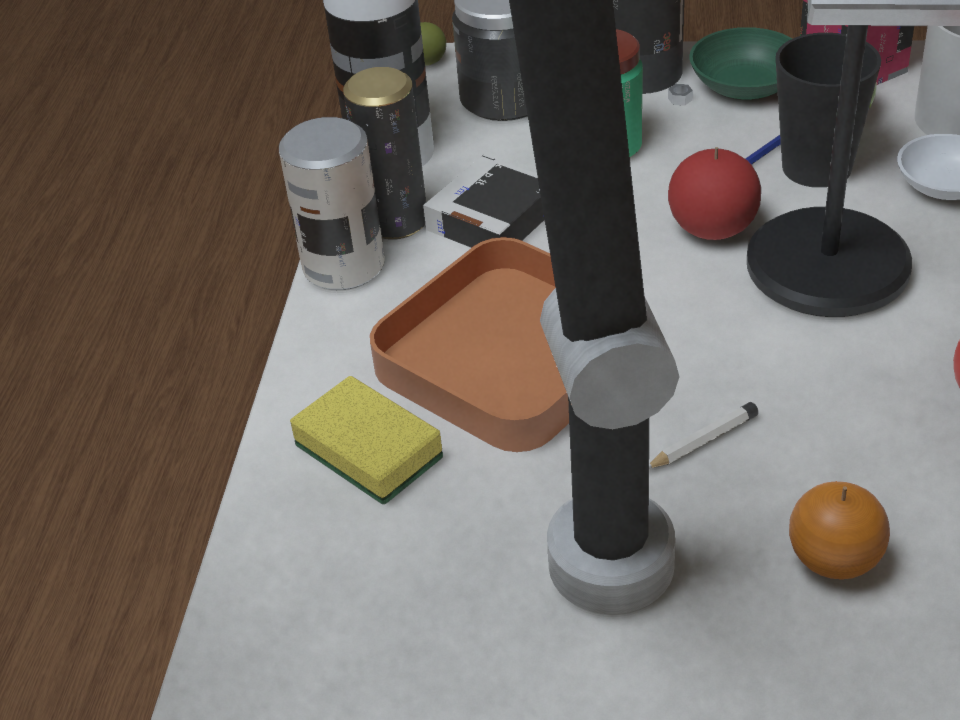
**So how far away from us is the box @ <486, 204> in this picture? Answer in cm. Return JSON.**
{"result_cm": 116.3}

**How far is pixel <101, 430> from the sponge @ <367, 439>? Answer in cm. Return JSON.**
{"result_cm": 115.2}

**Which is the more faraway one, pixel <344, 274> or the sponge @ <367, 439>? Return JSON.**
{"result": "pixel <344, 274>"}

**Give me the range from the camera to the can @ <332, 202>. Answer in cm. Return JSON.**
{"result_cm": 107.7}

